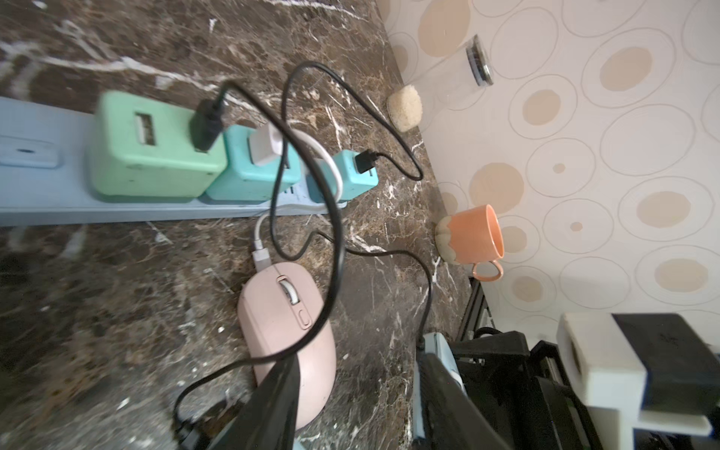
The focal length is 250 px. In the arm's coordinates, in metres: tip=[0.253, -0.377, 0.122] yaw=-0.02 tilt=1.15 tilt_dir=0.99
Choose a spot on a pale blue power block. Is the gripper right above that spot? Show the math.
Pale blue power block: at (246, 182)
Going straight down, the gripper lands at: (222, 358)
Error right in the image ≈ -0.037 m (measured in the arm's xy plane; from this camera angle, the point appears right of the landing spot)
Error up in the image ≈ 0.075 m
Image right, in the arm's axes = (cos(yaw), sin(yaw)) = (cos(-0.02), sin(-0.02)) = (1.000, -0.020)
Image up, in the arm's axes = (-sin(yaw), cos(yaw)) = (0.020, 1.000)
Move = error right × image right + error up × image up = -0.037 × (1.000, -0.020) + 0.075 × (0.020, 1.000) = (-0.035, 0.076) m
Target = tip + move = (0.253, -0.377) + (-0.035, 0.076) = (0.218, -0.301) m
Length of the move = √((-0.035)² + 0.076²) = 0.084 m
Lined up (within 0.02 m)? 0.084 ≥ 0.02, so no
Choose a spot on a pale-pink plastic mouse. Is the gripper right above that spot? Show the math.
Pale-pink plastic mouse: at (281, 300)
Going straight down, the gripper lands at: (222, 358)
Error right in the image ≈ 0.018 m
Error up in the image ≈ 0.032 m
Image right, in the arm's axes = (cos(yaw), sin(yaw)) = (cos(-0.02), sin(-0.02)) = (1.000, -0.020)
Image up, in the arm's axes = (-sin(yaw), cos(yaw)) = (0.020, 1.000)
Move = error right × image right + error up × image up = 0.018 × (1.000, -0.020) + 0.032 × (0.020, 1.000) = (0.019, 0.032) m
Target = tip + move = (0.253, -0.377) + (0.019, 0.032) = (0.272, -0.345) m
Length of the move = √(0.019² + 0.032²) = 0.037 m
Lined up (within 0.02 m)? 0.037 ≥ 0.02, so no
